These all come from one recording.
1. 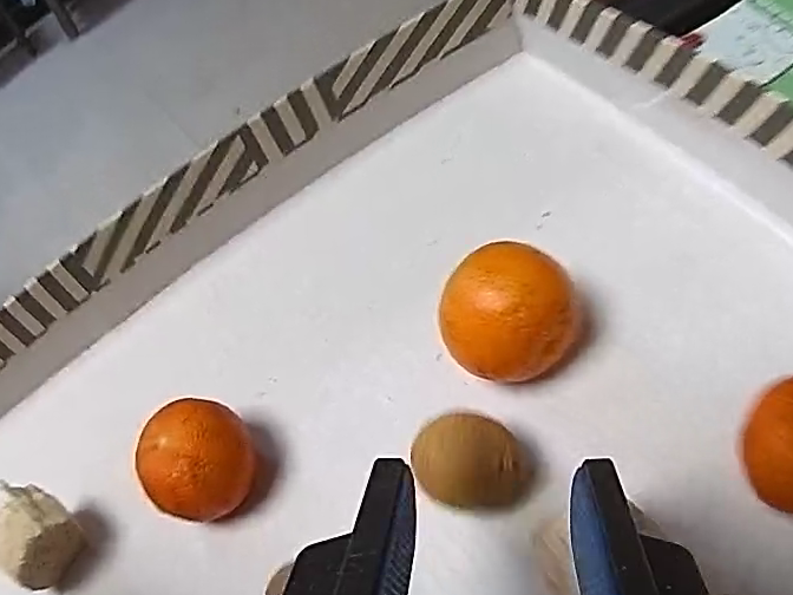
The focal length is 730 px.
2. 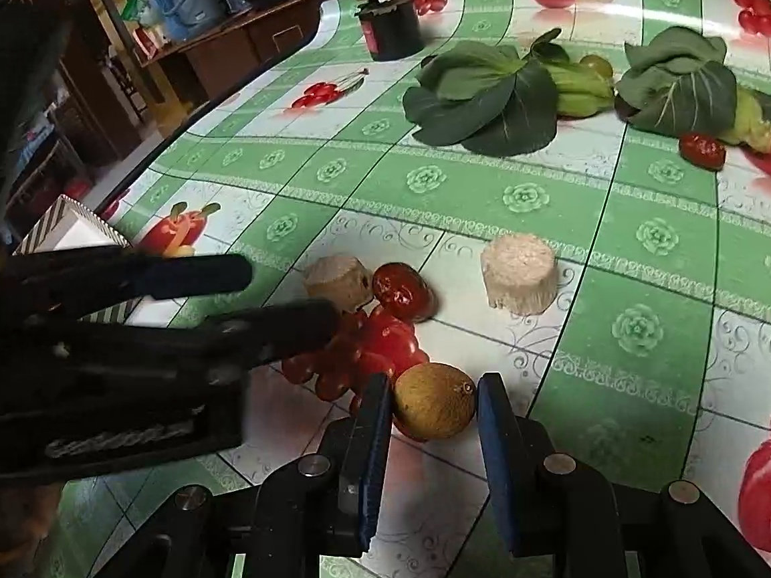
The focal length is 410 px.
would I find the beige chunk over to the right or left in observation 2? Right
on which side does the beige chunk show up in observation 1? Left
